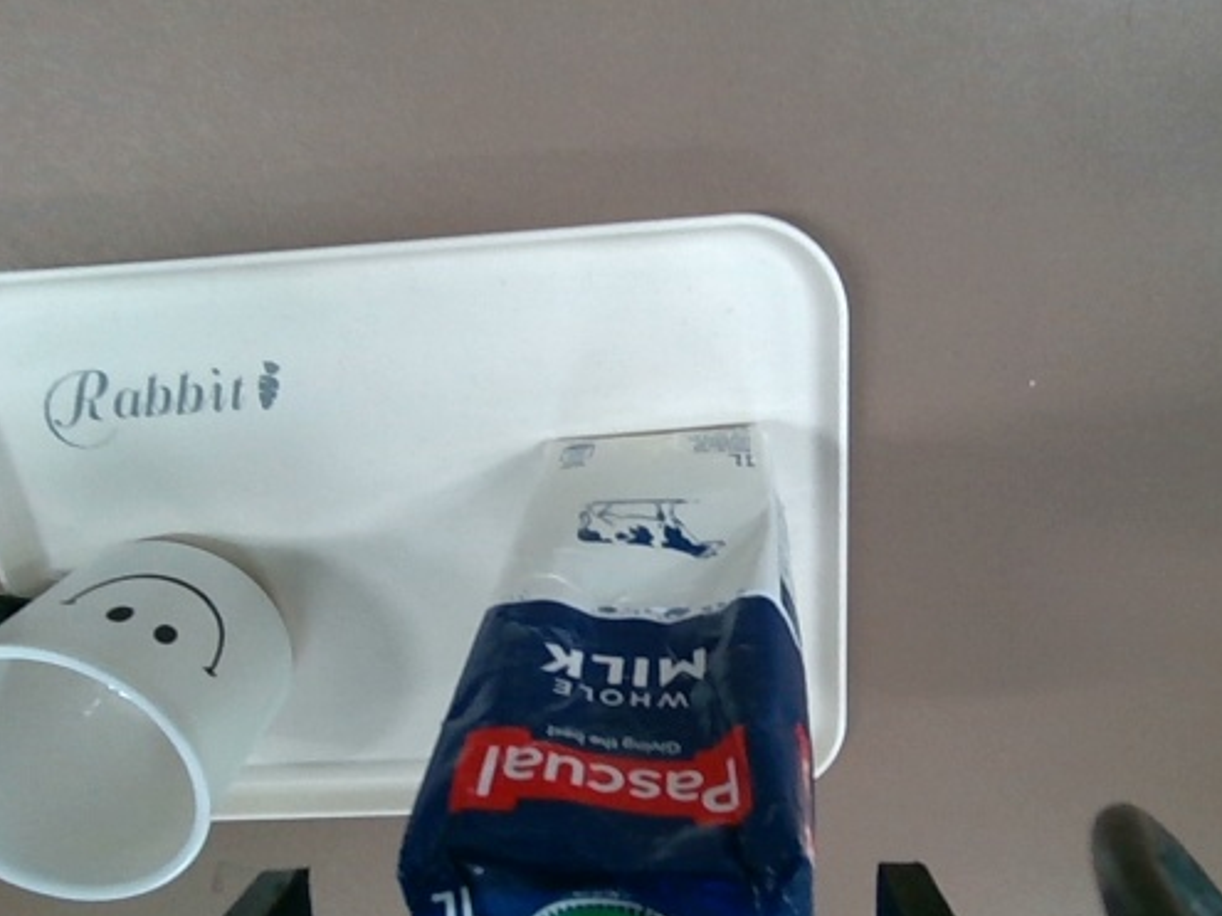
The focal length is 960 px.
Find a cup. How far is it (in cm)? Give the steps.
Location: (72, 727)
Edge pixels: (27, 604), (192, 859)
Apparent span = √((192 - 27)² + (859 - 604)²) = 304 px
Physical span ≈ 9.4 cm
Depth = focal length · physical span / apparent span = 960 · 9.4 / 304 = 29.7 cm
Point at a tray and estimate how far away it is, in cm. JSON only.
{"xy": [383, 356], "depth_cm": 31.6}
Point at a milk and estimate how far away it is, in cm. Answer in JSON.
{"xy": [615, 875], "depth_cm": 15.5}
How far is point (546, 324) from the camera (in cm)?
31.0
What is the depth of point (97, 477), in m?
0.34
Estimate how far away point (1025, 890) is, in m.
0.40
